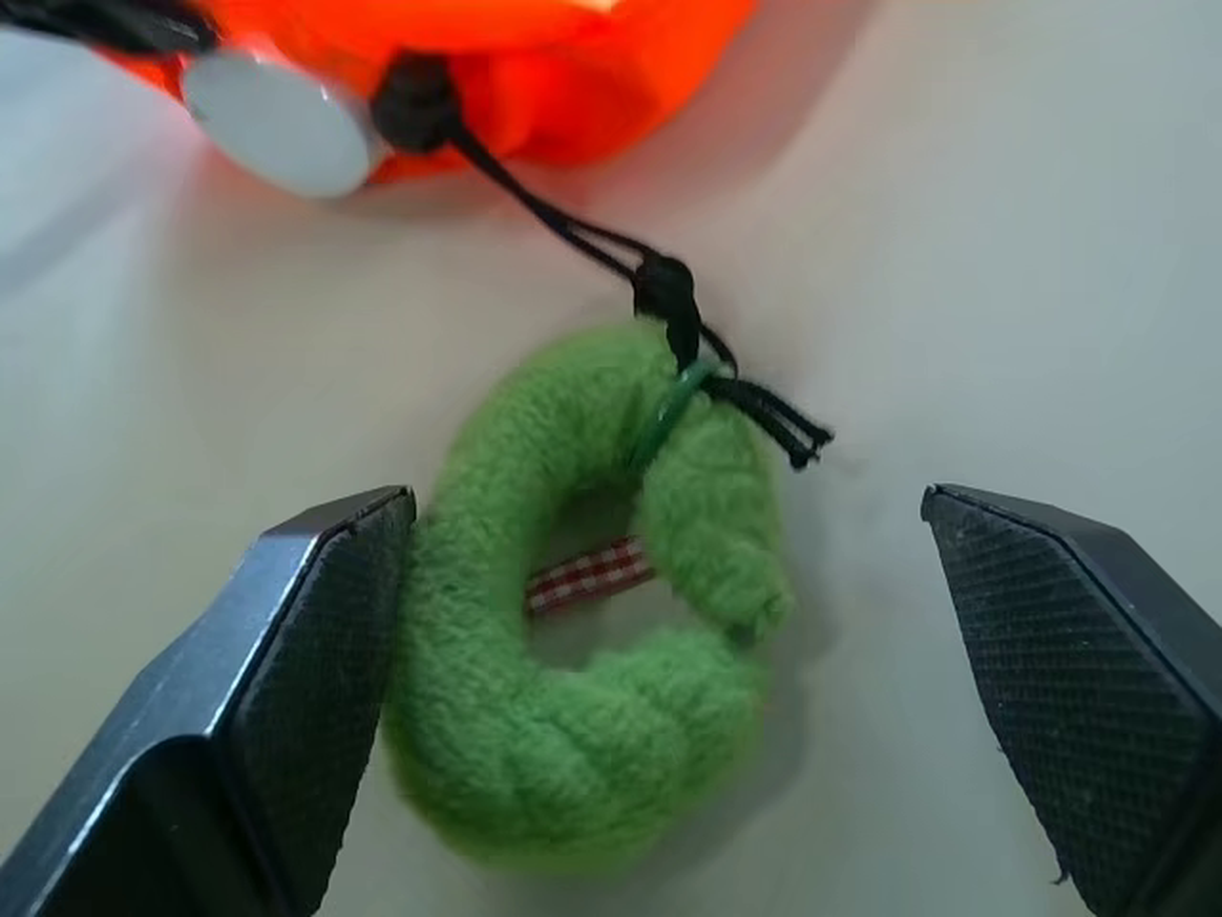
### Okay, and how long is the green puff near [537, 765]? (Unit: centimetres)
6.7 centimetres

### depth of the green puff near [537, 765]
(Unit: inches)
3.2 inches

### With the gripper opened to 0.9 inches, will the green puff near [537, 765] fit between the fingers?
no

